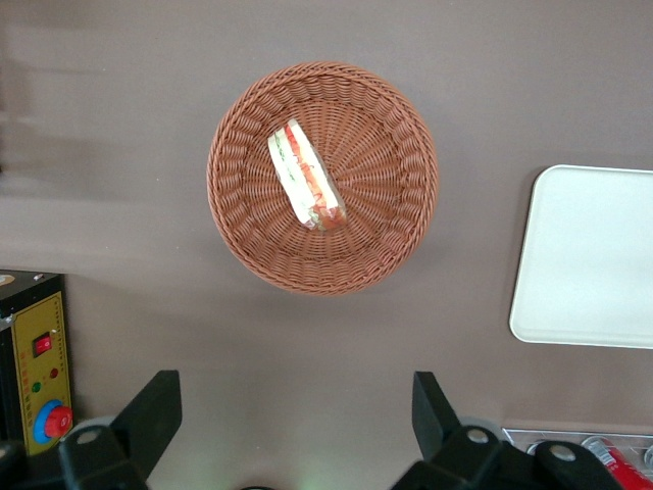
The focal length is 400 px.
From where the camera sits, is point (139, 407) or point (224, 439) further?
point (224, 439)

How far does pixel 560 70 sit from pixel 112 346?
0.754 metres

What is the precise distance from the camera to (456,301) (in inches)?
23.33

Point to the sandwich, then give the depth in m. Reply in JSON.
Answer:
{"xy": [304, 177], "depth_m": 0.454}

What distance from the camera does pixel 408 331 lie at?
0.604 metres

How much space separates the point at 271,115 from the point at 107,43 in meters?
0.233

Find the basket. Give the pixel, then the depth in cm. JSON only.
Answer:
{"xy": [388, 195], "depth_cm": 54.3}

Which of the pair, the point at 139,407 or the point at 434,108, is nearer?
the point at 139,407

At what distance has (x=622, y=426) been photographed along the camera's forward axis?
640 millimetres

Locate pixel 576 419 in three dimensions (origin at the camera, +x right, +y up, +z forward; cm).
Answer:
(40.2, -27.4, 63.8)

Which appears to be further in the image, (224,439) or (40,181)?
(224,439)

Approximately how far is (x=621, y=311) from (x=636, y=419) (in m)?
0.192

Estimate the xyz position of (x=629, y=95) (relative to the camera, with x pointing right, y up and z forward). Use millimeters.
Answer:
(399, 206, 525)

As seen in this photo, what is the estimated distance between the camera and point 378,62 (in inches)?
20.35

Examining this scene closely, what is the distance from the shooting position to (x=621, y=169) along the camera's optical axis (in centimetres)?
54.5

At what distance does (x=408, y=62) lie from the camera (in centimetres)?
51.7

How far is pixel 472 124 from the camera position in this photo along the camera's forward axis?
0.534 meters

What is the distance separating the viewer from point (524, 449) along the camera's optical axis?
0.638 meters

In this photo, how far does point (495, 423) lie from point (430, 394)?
613mm
